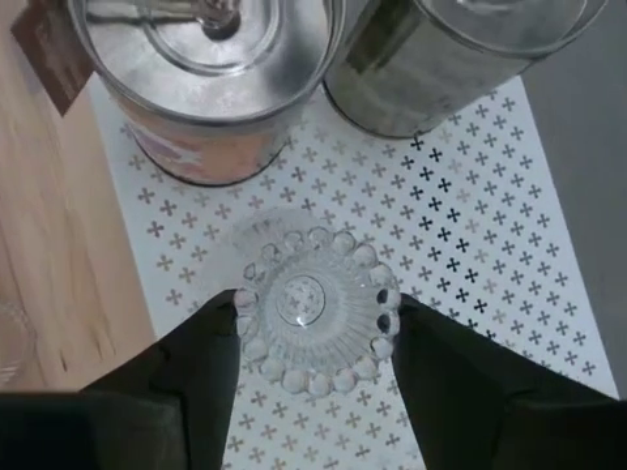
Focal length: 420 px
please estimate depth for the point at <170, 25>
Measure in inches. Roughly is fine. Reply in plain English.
From the lens, the point at <170, 25> is about 4 inches away.
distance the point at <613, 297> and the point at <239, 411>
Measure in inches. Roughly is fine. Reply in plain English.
The straight-line distance between the point at <613, 297> and the point at <239, 411> is 61 inches.
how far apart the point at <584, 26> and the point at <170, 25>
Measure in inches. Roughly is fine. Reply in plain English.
Taking depth into account, the point at <584, 26> and the point at <170, 25> are 5 inches apart.
